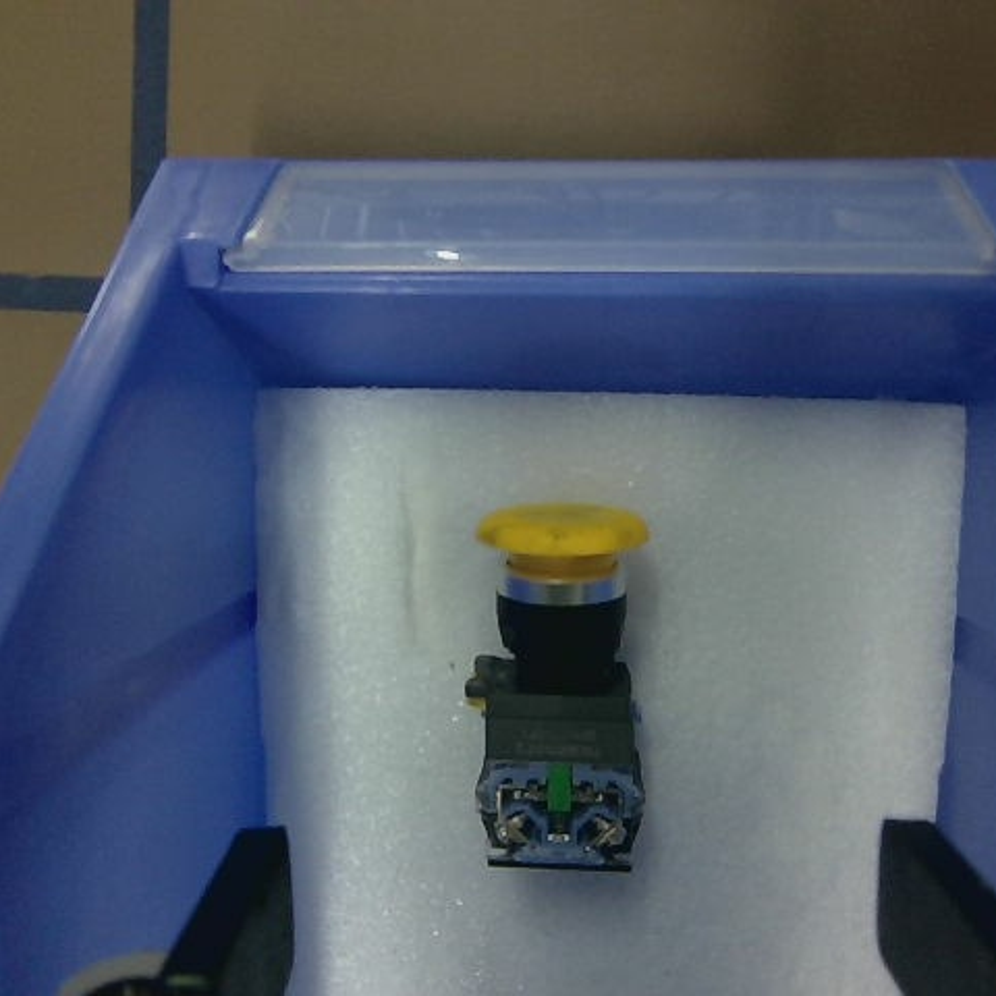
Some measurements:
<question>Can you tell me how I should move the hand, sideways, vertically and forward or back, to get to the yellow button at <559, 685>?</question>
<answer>Left 0.0 centimeters, up 1.0 centimeters, forward 5.5 centimeters.</answer>
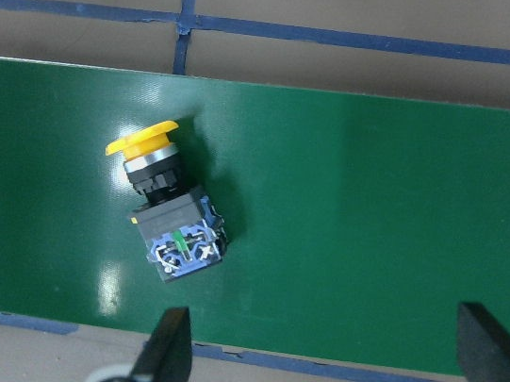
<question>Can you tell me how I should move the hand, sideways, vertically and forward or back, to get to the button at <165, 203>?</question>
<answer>Left 7.7 centimeters, up 2.5 centimeters, forward 7.3 centimeters.</answer>
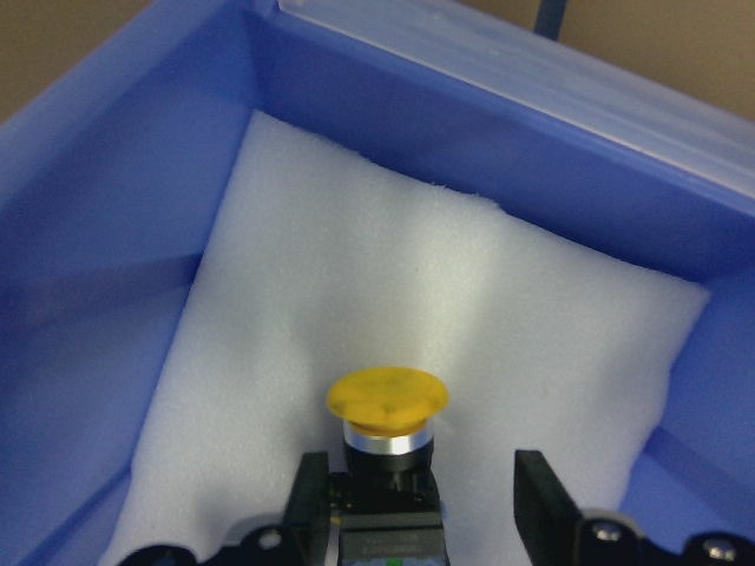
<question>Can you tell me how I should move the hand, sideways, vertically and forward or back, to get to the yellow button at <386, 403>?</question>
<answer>Left 1.0 centimeters, up 1.8 centimeters, forward 1.4 centimeters.</answer>
